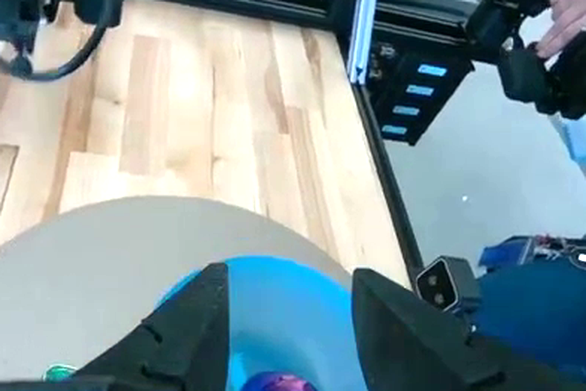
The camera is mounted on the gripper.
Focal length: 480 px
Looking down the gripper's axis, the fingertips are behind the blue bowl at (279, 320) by 21.9 cm.
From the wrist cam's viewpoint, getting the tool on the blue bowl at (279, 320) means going down.
